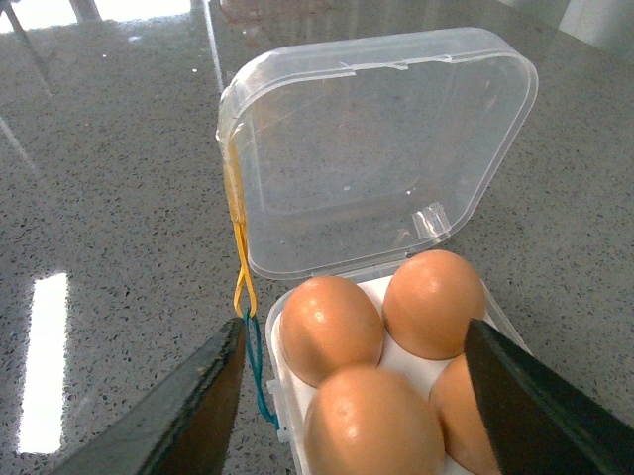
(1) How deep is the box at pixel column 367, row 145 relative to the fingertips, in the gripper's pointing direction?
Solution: around 6.8 centimeters
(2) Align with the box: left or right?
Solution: right
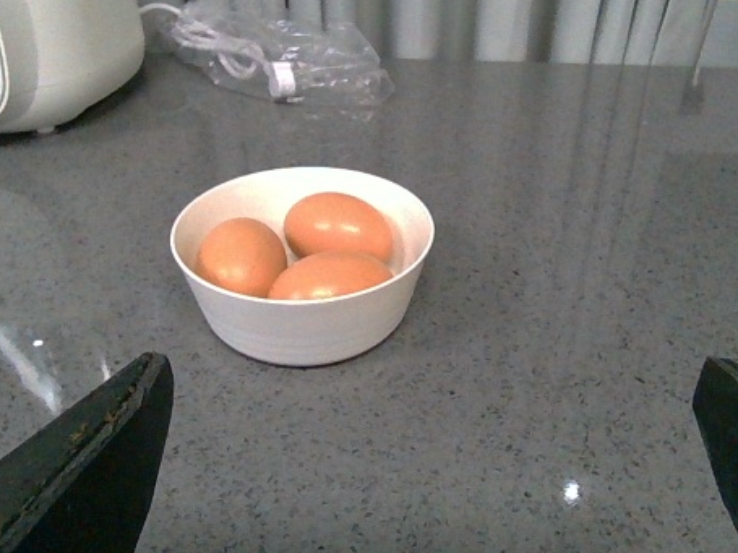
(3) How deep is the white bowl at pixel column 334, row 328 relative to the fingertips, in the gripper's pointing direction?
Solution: around 13.2 centimeters
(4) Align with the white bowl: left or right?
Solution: left
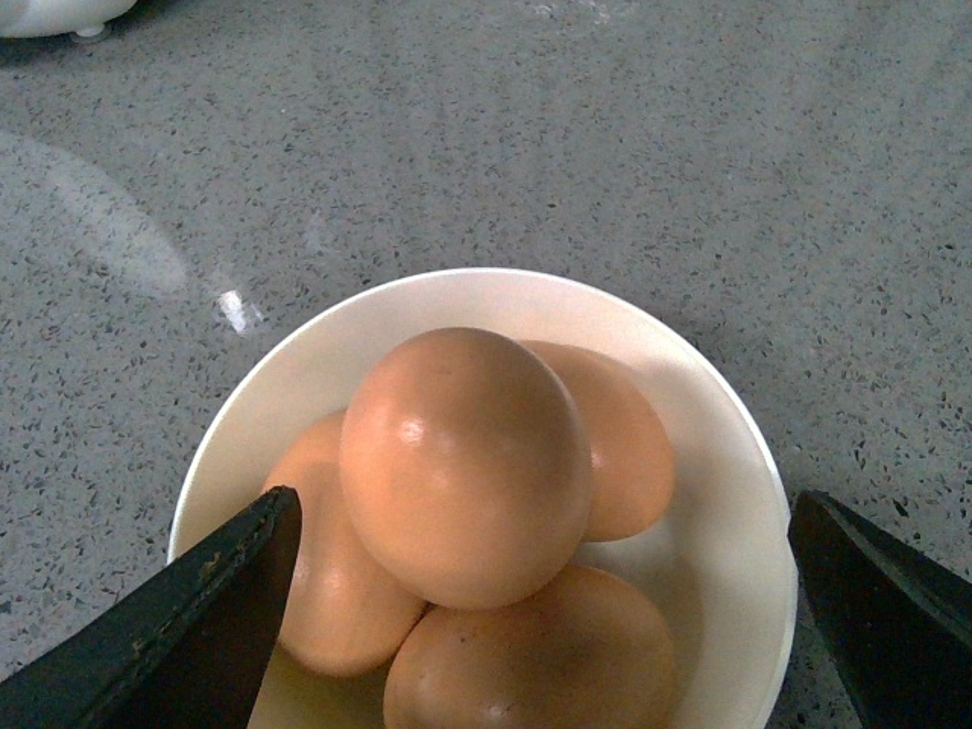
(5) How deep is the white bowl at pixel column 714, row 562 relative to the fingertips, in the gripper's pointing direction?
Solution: around 1.3 centimeters
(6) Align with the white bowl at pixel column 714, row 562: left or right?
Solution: right
